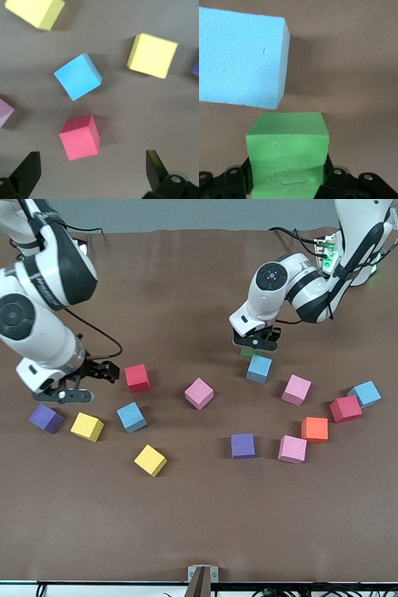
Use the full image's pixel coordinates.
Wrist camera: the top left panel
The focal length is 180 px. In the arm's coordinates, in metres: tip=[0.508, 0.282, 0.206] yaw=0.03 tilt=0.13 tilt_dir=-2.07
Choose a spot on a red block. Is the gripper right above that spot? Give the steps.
Red block: pixel (78, 138)
Where the gripper would land: (105, 93)
Gap right in the image ≈ -0.049 m
Gap up in the image ≈ -0.072 m
Image right, in the arm's axes = (cos(yaw), sin(yaw)) = (cos(0.03), sin(0.03)) = (1.000, 0.030)
Image up, in the arm's axes = (-sin(yaw), cos(yaw)) = (-0.030, 1.000)
Move = gap right × image right + gap up × image up = -0.049 × (1.000, 0.030) + (-0.072) × (-0.030, 1.000) = (-0.047, -0.073) m
Target = tip + move = (0.508, 0.282) + (-0.047, -0.073) = (0.461, 0.209) m
Distance to move = √((-0.047)² + (-0.073)²) = 0.087 m
Lined up (within 0.02 m)? 0.087 ≥ 0.02, so no
